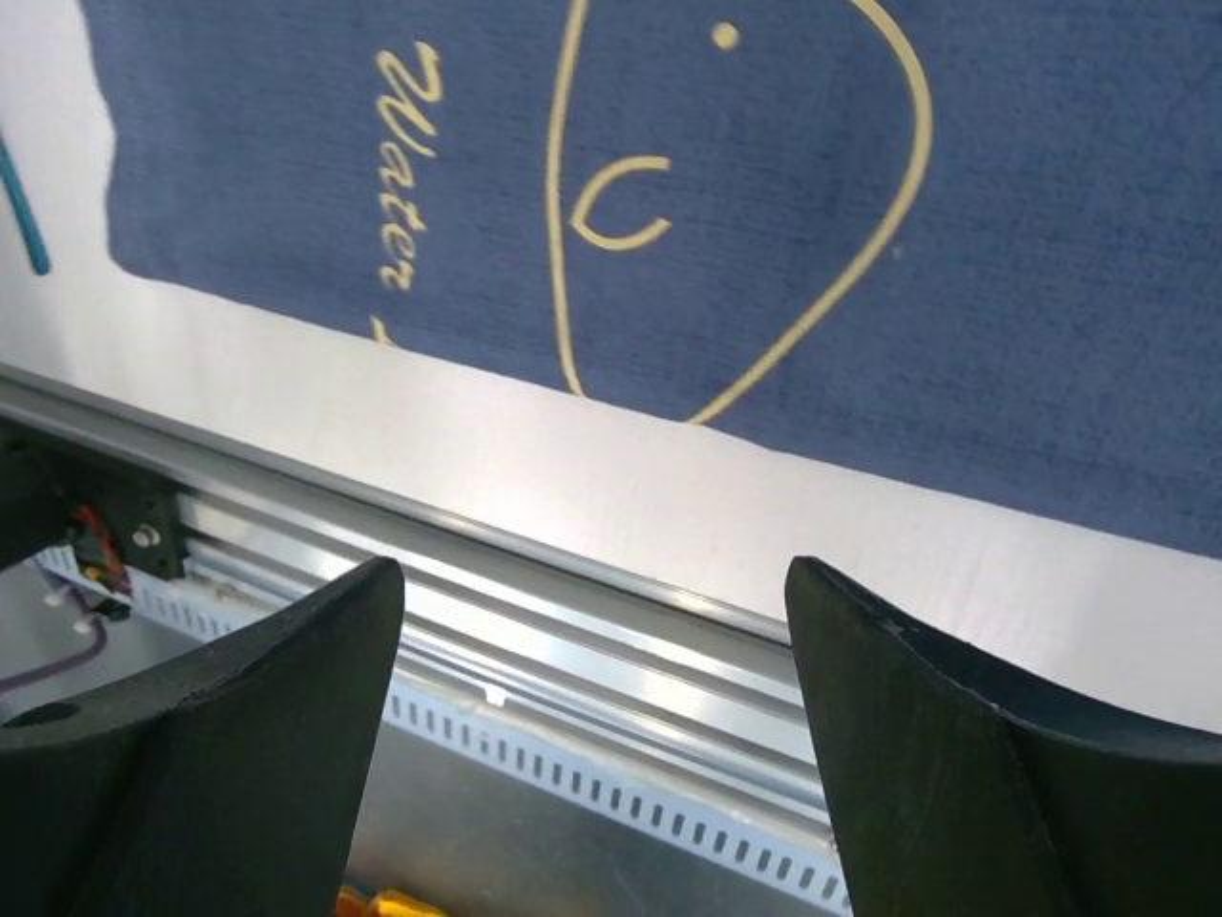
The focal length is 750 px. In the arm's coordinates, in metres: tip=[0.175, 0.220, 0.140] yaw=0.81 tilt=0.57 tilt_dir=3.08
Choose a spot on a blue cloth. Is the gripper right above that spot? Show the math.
Blue cloth: at (1020, 358)
Where the gripper would land: (738, 376)
Gap right in the picture ≈ 0.084 m
Gap up in the picture ≈ 0.018 m
Picture right, in the arm's axes = (cos(yaw), sin(yaw)) = (cos(0.81), sin(0.81)) = (0.689, 0.724)
Picture up, in the arm's axes = (-sin(yaw), cos(yaw)) = (-0.724, 0.689)
Move = gap right × picture right + gap up × picture up = 0.084 × (0.689, 0.724) + 0.018 × (-0.724, 0.689) = (0.045, 0.073) m
Goal = tip + move = (0.175, 0.220) + (0.045, 0.073) = (0.220, 0.293) m
Length of the move = √(0.045² + 0.073²) = 0.086 m
Lined up (within 0.02 m)? 0.086 ≥ 0.02, so no
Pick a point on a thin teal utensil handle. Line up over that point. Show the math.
Thin teal utensil handle: at (27, 224)
Where the gripper would land: (738, 376)
Gap right in the picture ≈ -0.352 m
Gap up in the picture ≈ 0.029 m
Picture right, in the arm's axes = (cos(yaw), sin(yaw)) = (cos(0.81), sin(0.81)) = (0.689, 0.724)
Picture up, in the arm's axes = (-sin(yaw), cos(yaw)) = (-0.724, 0.689)
Move = gap right × picture right + gap up × picture up = -0.352 × (0.689, 0.724) + 0.029 × (-0.724, 0.689) = (-0.264, -0.235) m
Goal = tip + move = (0.175, 0.220) + (-0.264, -0.235) = (-0.089, -0.015) m
Length of the move = √((-0.264)² + (-0.235)²) = 0.353 m
Lined up before moving (within 0.02 m)? 0.353 ≥ 0.02, so no
